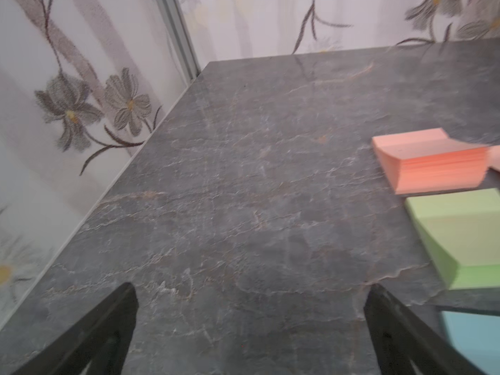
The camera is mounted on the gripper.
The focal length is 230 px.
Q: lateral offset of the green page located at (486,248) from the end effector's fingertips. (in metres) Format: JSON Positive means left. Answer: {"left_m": -0.182}
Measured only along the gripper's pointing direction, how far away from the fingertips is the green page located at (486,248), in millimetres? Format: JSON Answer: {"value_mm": 70}
